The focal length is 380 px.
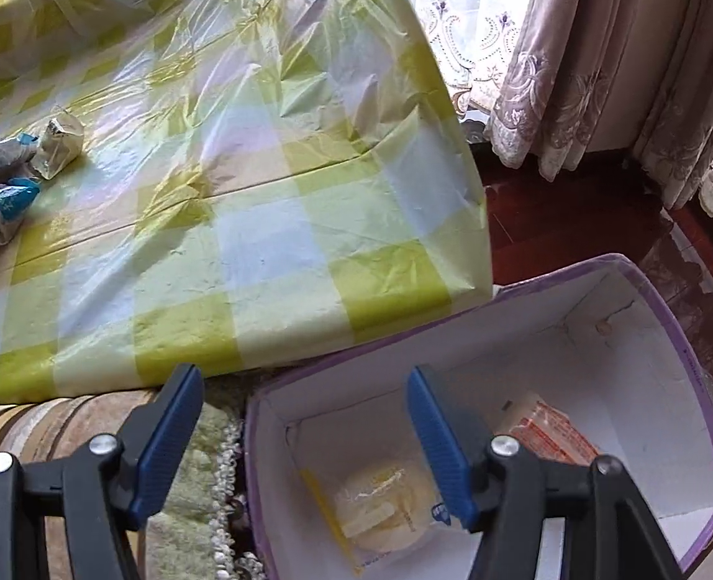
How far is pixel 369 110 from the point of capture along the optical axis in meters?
0.248

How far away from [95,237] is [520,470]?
0.267 m

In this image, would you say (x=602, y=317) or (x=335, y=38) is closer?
(x=335, y=38)

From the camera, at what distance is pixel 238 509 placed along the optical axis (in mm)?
156

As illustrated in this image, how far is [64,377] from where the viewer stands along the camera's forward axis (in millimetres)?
162

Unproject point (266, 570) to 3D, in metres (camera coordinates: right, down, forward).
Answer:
(-0.038, 0.136, 0.143)

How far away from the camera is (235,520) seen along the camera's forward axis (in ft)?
0.494

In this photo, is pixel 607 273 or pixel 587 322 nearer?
pixel 607 273

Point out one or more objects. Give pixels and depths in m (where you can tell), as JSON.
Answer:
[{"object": "orange-and-white packet", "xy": [548, 432], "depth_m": 0.252}, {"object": "purple-rimmed white box", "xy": [669, 324]}, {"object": "clear-wrapped yellow pastry", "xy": [384, 506]}]

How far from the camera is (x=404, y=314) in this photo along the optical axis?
7.85 inches

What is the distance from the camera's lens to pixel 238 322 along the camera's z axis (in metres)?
0.187

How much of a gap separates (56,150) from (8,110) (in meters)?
0.306

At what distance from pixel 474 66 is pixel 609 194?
2.452 feet

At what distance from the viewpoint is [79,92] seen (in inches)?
13.13

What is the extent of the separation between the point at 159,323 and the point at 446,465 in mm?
165

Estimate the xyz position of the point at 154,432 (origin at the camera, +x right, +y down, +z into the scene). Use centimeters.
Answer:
(-4.7, 3.5, 7.7)

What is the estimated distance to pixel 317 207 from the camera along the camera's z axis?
230mm

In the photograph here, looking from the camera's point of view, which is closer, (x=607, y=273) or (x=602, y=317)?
(x=607, y=273)
